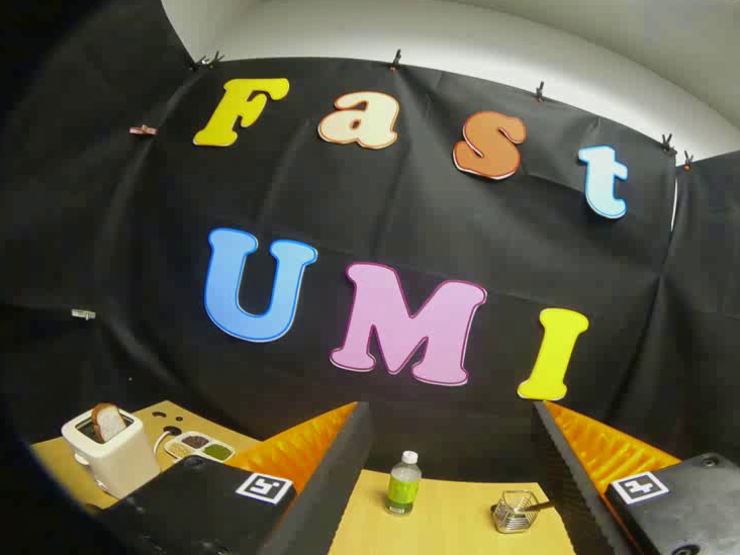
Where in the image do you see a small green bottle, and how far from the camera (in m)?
(403, 484), 0.525 m

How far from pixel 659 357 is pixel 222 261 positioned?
4.353 feet

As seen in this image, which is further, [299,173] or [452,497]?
[299,173]

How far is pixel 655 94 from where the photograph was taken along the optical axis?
87.3 centimetres

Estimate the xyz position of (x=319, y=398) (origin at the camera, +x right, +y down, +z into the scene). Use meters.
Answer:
(-0.148, 0.360, 0.820)

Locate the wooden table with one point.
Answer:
(450,547)

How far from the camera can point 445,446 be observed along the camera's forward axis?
0.776 metres

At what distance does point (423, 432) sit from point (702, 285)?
3.182 ft

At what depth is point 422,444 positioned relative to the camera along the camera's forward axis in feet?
2.570

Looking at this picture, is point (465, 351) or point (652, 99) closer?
point (465, 351)

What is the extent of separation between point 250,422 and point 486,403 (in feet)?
2.229

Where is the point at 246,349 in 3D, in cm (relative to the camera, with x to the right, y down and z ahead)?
(-35.0, 21.8, 85.2)

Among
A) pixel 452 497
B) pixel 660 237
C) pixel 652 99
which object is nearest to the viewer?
pixel 452 497

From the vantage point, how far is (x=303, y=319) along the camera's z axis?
831 millimetres

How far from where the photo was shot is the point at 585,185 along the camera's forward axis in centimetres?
79.6

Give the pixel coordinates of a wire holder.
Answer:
[515,513]

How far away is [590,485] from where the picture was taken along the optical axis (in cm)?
5.9

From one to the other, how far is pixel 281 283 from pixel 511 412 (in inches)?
28.30

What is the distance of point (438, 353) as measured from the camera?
0.788m

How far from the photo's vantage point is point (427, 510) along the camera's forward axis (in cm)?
56.8

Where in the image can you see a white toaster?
(109, 452)
